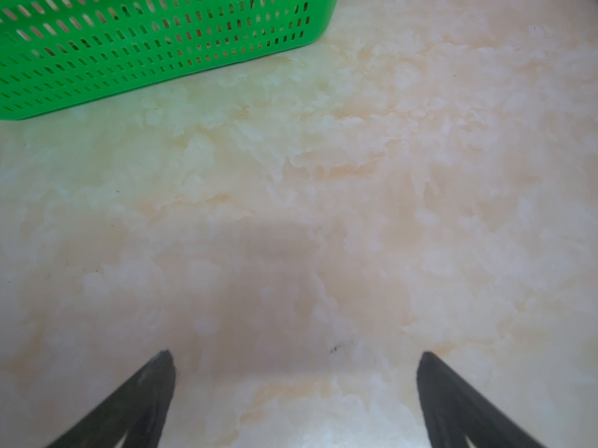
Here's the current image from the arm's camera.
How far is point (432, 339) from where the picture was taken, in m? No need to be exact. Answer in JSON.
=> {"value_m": 0.17}
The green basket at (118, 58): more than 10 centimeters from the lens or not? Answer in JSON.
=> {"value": true}
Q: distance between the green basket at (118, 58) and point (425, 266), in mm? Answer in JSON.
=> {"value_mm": 255}
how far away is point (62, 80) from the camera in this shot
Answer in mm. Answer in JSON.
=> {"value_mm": 174}
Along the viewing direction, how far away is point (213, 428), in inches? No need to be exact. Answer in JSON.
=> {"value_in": 6}
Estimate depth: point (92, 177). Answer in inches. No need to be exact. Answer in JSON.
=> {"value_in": 8}
